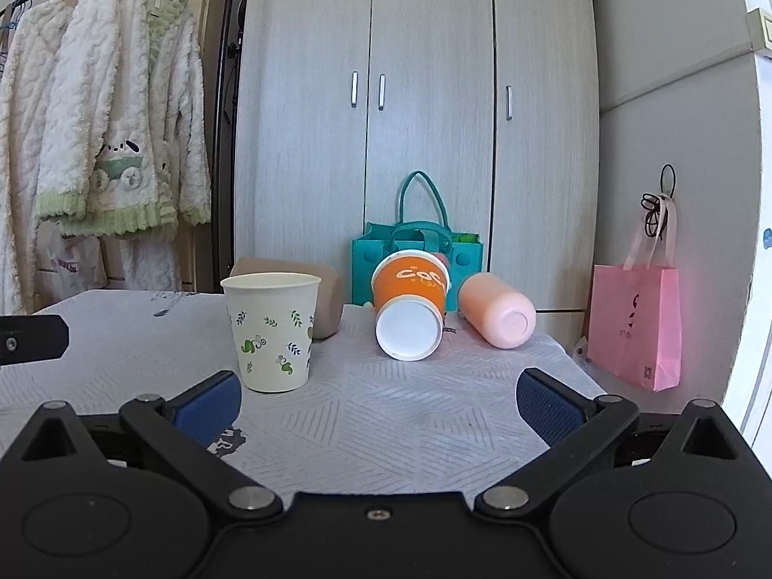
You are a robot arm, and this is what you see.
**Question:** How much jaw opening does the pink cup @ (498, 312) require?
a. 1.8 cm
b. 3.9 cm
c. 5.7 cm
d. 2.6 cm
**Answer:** c

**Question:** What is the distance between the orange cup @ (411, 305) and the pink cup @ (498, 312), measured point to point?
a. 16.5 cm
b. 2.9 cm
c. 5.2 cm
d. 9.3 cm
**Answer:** d

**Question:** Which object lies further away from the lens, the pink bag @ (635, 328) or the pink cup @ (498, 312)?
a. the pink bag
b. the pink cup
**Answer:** a

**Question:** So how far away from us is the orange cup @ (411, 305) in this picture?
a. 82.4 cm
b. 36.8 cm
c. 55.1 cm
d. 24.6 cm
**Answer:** b

